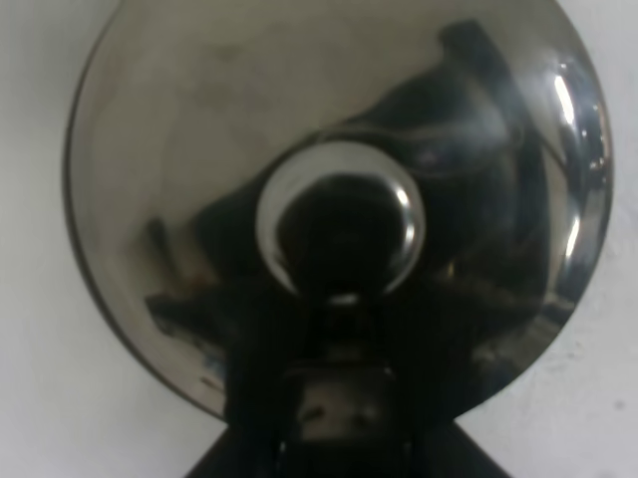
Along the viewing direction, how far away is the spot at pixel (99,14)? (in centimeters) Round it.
Around 18cm
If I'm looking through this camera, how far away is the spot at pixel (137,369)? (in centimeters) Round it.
Around 20cm
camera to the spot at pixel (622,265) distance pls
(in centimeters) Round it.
Around 18cm
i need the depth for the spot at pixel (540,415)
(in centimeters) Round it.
Around 20cm
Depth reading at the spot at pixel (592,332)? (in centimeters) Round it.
Around 19cm
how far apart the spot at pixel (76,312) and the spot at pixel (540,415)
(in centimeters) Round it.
Around 15cm
